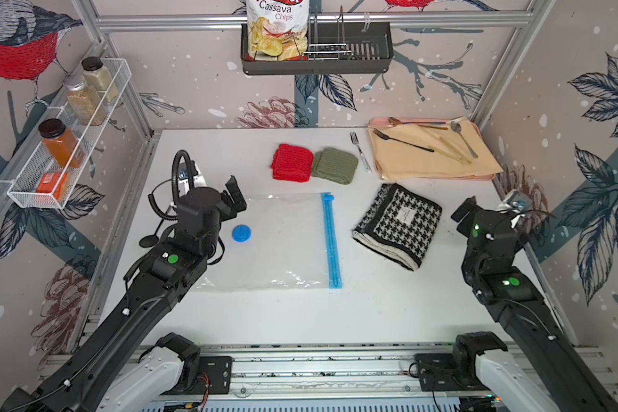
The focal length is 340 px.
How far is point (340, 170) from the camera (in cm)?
106.5
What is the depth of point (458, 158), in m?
1.137
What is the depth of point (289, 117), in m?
1.264
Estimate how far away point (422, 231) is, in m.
0.934
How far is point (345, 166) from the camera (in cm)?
108.1
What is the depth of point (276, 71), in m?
0.921
